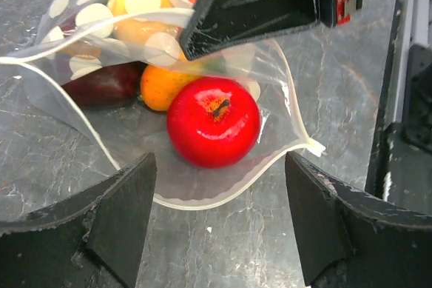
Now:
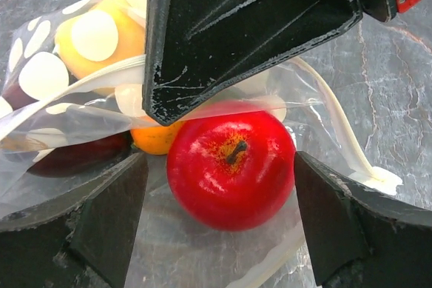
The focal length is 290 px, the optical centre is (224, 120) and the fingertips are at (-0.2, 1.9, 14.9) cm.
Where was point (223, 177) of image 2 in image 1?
[208, 123]
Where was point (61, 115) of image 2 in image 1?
[104, 48]
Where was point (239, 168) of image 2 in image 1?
[220, 119]
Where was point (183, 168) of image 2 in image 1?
[182, 110]
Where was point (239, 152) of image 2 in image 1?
[223, 107]
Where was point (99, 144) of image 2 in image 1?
[116, 87]
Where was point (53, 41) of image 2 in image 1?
out of view
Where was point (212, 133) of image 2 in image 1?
[207, 92]
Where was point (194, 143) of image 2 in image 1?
[193, 95]
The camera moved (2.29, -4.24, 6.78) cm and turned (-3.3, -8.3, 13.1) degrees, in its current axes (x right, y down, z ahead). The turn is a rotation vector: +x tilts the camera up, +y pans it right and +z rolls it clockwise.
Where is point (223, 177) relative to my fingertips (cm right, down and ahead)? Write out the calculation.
In image 1: (208, 123)
Lens distortion: small
Corrected for the turn = (208, 123) rotated by (3.3, 8.3, -13.1) degrees = (249, 105)
Disparity in y = 105 - 177 = -72 px
Pixels from centre = 105 - 120 = -15 px
Depth = (focal length * move down - pixels from centre * move ahead) / disparity = (290 * (-4.24) - (-15) * 6.78) / (-72) = (-1229.6 - (-101.7)) / (-72) = -1127.9 / (-72) = 15.7 cm
Right of the camera = (x - centre x) * depth / focal length = (223 - 224) * 15.7 / 290 = -0.1 cm
Down from the camera = (y - centre y) * depth / focal length = (177 - 120) * 15.7 / 290 = 3.1 cm
Offset = (right, down, depth) - fingertips = (-0.1, 3.1, 15.7) - (-0.2, 1.9, 14.9) = (0.1, 1.2, 0.8) cm
Would the fingertips close on that exact spot? maybe
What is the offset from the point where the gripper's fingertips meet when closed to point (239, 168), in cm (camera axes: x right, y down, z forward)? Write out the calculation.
In image 1: (220, 119)
Lens distortion: small
Corrected for the turn = (220, 119) rotated by (3.3, 8.3, -13.1) degrees = (260, 98)
Disparity in y = 98 - 168 = -70 px
Pixels from centre = 98 - 120 = -22 px
Depth = (focal length * move down - pixels from centre * move ahead) / disparity = (290 * (-4.24) - (-22) * 6.78) / (-70) = (-1229.6 - (-149.16)) / (-70) = -1080.44 / (-70) = 15.4 cm
Right of the camera = (x - centre x) * depth / focal length = (239 - 224) * 15.4 / 290 = 0.8 cm
Down from the camera = (y - centre y) * depth / focal length = (168 - 120) * 15.4 / 290 = 2.5 cm
Offset = (right, down, depth) - fingertips = (0.8, 2.5, 15.4) - (-0.2, 1.9, 14.9) = (1.0, 0.6, 0.5) cm
Would the fingertips close on that exact spot? yes
